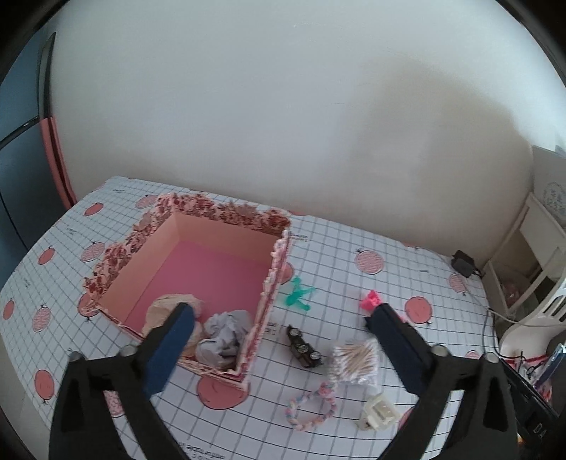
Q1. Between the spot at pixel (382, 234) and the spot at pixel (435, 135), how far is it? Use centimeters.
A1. 30.0 centimeters

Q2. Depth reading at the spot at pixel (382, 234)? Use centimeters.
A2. 54.6 centimeters

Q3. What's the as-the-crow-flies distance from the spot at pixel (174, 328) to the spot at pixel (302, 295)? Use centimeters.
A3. 28.6 centimeters

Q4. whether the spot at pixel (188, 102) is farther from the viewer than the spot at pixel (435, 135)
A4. yes

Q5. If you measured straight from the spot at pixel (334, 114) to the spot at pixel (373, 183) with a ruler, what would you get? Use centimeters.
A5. 18.5 centimeters

